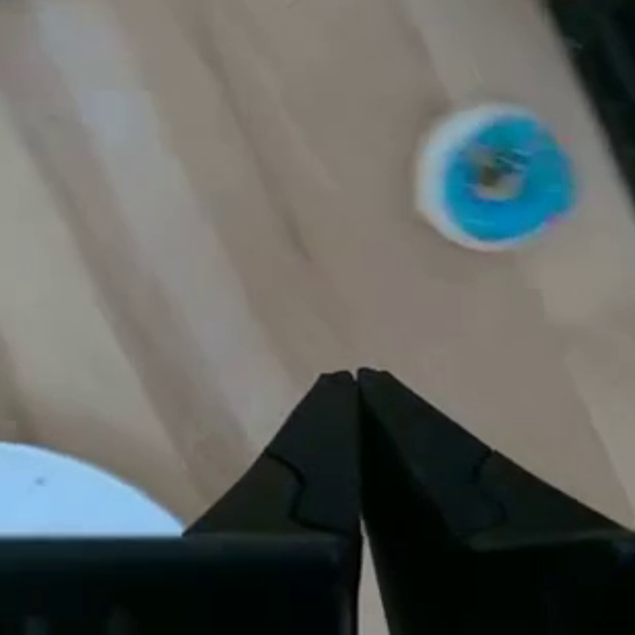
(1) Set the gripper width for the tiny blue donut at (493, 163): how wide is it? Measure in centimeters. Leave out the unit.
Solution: 4.8
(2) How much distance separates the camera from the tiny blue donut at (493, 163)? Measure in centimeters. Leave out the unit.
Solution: 22.2
